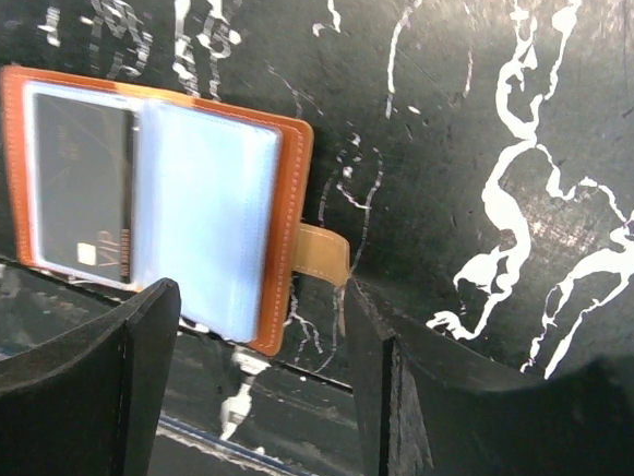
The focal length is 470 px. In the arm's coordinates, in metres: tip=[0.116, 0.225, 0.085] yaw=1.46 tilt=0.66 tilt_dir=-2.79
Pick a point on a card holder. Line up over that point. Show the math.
Card holder: pixel (307, 250)
Where the gripper would land: (314, 230)
Error right in the picture ≈ -0.003 m
Error up in the picture ≈ -0.009 m
Picture right, in the arm's axes = (cos(yaw), sin(yaw)) = (cos(1.46), sin(1.46)) = (0.111, 0.994)
Picture up, in the arm's axes = (-sin(yaw), cos(yaw)) = (-0.994, 0.111)
Move = error right × picture right + error up × picture up = -0.003 × (0.111, 0.994) + (-0.009) × (-0.994, 0.111) = (0.009, -0.004) m
New position = tip + move = (0.116, 0.225) + (0.009, -0.004) = (0.125, 0.221) m
Length of the move = √(0.009² + (-0.004)²) = 0.010 m
Already lined up (within 0.02 m)? 0.010 < 0.02, so yes
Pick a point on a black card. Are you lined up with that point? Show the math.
Black card: pixel (84, 131)
Where the gripper would land: (314, 230)
Error right in the picture ≈ -0.104 m
Error up in the picture ≈ 0.043 m
Picture right, in the arm's axes = (cos(yaw), sin(yaw)) = (cos(1.46), sin(1.46)) = (0.111, 0.994)
Picture up, in the arm's axes = (-sin(yaw), cos(yaw)) = (-0.994, 0.111)
Move = error right × picture right + error up × picture up = -0.104 × (0.111, 0.994) + 0.043 × (-0.994, 0.111) = (-0.054, -0.099) m
New position = tip + move = (0.116, 0.225) + (-0.054, -0.099) = (0.062, 0.126) m
Length of the move = √((-0.054)² + (-0.099)²) = 0.113 m
Lined up (within 0.02 m)? 0.113 ≥ 0.02, so no
